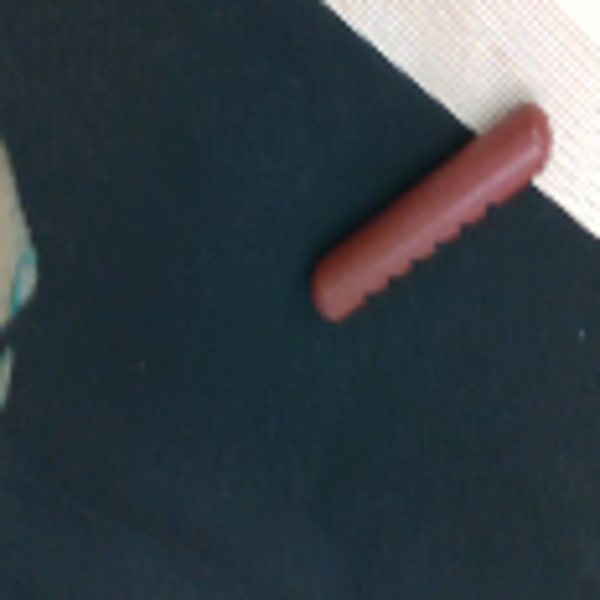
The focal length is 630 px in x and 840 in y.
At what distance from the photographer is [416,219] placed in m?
0.238

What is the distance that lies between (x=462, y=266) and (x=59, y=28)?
162mm

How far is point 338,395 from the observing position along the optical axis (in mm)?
274

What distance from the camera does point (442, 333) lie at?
264mm

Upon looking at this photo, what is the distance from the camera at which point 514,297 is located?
0.259 metres

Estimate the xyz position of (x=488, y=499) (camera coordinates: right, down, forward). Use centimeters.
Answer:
(8.9, 7.0, 29.8)

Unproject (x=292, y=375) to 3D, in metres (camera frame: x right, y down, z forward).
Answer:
(-0.003, 0.024, 0.269)

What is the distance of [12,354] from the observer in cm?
26.2

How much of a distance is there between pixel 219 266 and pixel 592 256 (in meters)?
0.148

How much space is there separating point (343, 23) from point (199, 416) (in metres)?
0.137

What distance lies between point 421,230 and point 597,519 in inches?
6.04

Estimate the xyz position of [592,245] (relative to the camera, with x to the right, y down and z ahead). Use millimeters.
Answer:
(116, -16, 251)

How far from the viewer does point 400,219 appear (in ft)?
0.784

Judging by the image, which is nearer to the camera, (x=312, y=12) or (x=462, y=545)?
(x=312, y=12)

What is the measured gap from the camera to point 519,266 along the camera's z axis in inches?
9.97

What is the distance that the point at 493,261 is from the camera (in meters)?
0.252

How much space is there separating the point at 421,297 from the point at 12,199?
0.160m

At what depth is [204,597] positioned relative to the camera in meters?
0.316

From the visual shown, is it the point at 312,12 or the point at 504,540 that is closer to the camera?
the point at 312,12

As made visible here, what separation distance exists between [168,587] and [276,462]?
7.9cm
